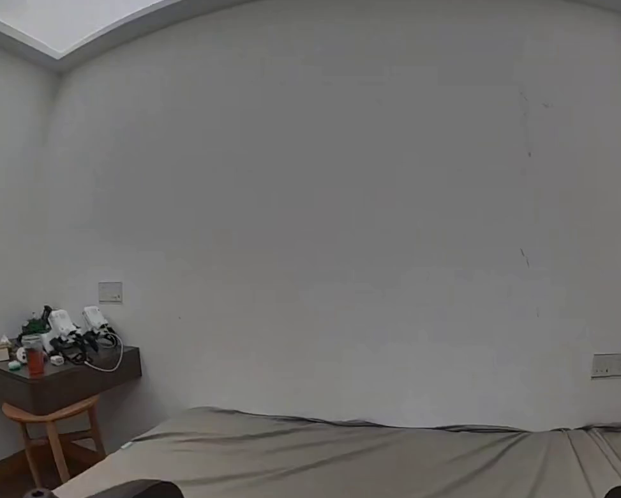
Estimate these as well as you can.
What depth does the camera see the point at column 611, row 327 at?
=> It's 0.99 m away.
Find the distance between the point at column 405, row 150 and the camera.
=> The point at column 405, row 150 sits about 1.27 m away.
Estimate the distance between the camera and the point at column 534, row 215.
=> About 1.12 m from the camera.
